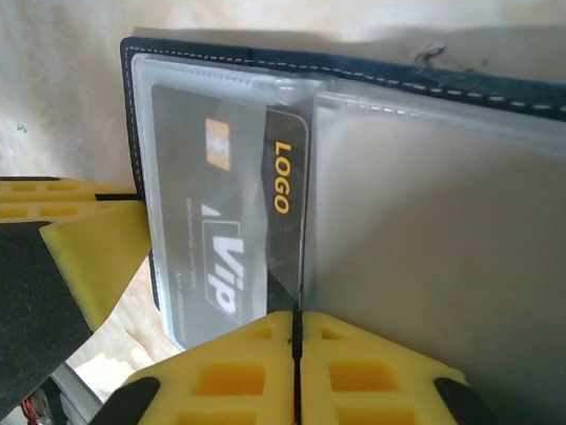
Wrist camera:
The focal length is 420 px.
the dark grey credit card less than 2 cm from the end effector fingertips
no

